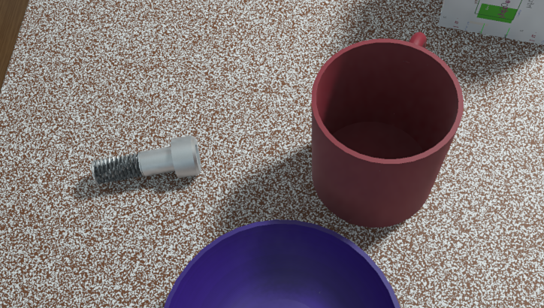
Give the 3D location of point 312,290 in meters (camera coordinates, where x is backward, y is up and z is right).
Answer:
(-0.393, -0.093, 0.028)

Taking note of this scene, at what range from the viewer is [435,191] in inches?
16.88

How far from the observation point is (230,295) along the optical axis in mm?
390

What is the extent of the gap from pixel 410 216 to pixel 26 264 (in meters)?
0.28

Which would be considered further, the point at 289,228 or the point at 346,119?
the point at 346,119

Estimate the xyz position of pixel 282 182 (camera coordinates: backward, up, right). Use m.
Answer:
(-0.440, -0.022, 0.008)

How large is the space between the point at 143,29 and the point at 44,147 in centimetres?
13.9

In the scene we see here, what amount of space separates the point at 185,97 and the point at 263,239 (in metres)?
0.16

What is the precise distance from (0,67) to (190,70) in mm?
1133

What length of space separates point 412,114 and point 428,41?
10.2cm

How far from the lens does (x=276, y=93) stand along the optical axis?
0.48 meters

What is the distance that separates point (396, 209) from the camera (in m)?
0.39

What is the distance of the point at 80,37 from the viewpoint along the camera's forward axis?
1.715 feet

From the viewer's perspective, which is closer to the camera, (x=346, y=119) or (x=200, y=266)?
(x=200, y=266)

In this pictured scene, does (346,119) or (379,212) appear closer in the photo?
(379,212)

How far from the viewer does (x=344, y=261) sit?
377 millimetres

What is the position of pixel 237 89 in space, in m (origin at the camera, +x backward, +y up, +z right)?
(-0.484, 0.054, -0.029)

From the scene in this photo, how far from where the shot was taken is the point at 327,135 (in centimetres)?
34.1

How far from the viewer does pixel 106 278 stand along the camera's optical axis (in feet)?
1.35

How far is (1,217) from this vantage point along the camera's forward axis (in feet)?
1.45

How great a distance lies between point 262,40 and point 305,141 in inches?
4.33
